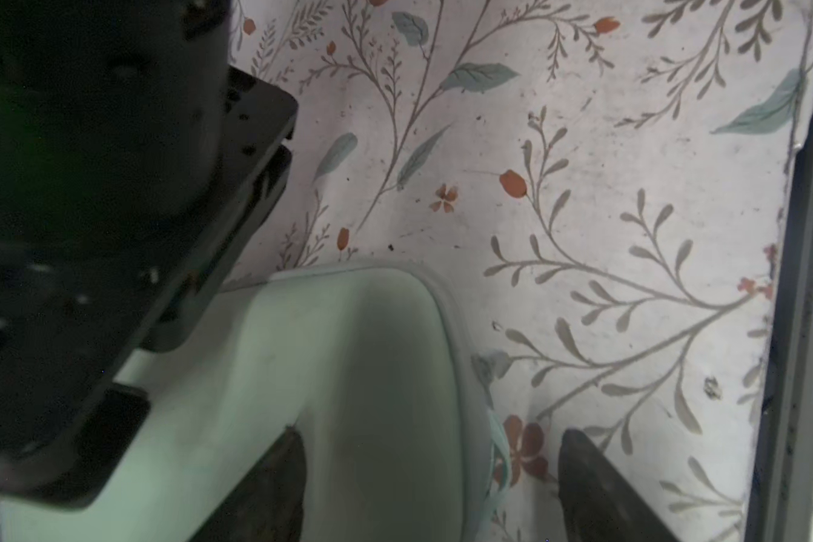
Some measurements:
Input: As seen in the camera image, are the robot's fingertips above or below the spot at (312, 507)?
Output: above
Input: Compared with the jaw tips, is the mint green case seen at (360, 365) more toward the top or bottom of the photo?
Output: top
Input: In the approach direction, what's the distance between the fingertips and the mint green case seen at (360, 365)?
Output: 2.1 cm
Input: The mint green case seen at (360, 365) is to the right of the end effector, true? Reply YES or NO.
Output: NO
